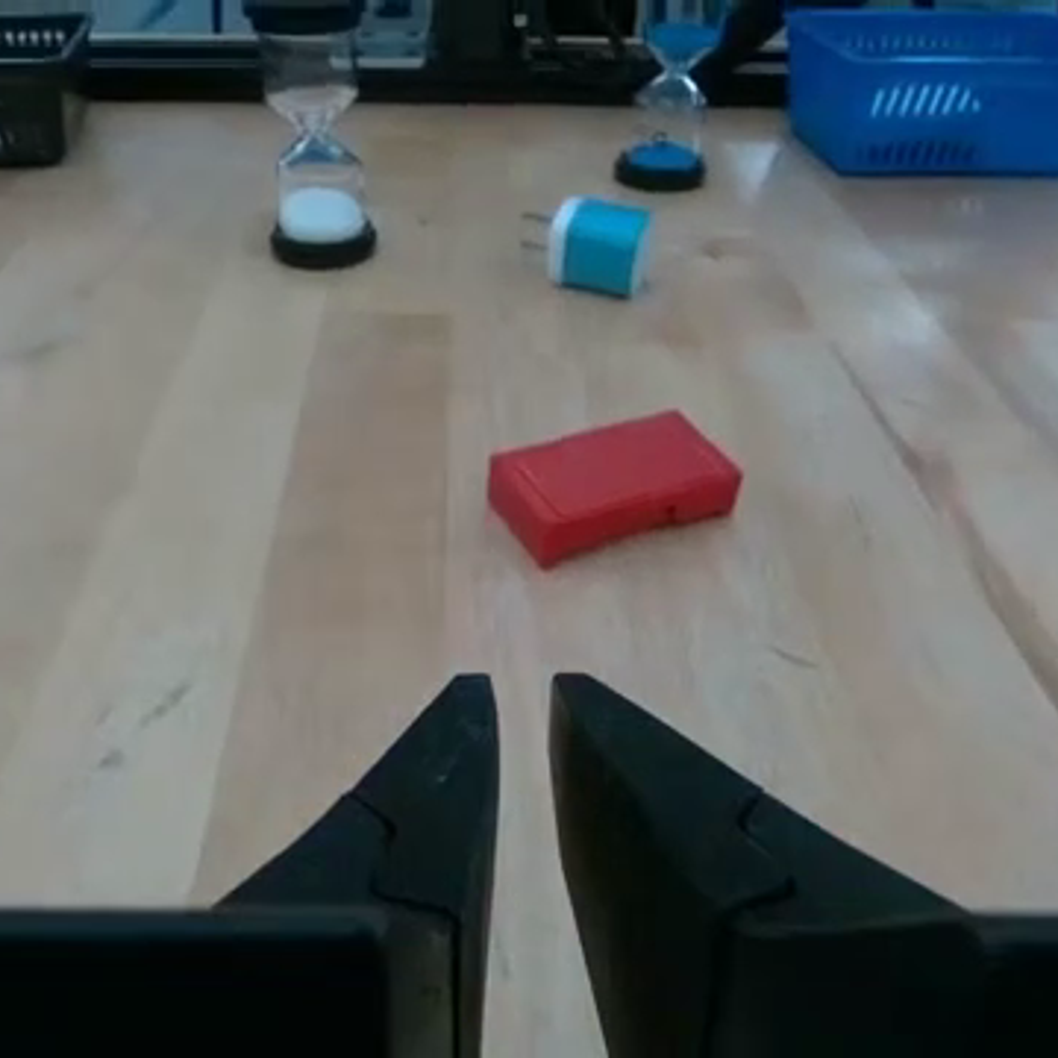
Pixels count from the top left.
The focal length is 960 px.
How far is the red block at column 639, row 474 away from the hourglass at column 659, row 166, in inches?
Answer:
10.5 inches
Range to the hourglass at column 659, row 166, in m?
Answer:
0.459 metres
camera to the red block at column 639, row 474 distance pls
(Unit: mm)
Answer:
257 millimetres
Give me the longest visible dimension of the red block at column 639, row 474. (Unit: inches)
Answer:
2.5 inches
